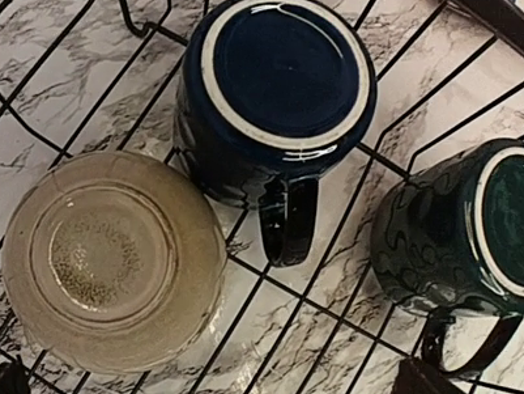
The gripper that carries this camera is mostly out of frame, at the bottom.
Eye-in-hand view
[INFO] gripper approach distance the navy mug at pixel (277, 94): 10.2 cm.
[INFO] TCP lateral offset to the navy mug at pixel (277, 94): 2.7 cm right.
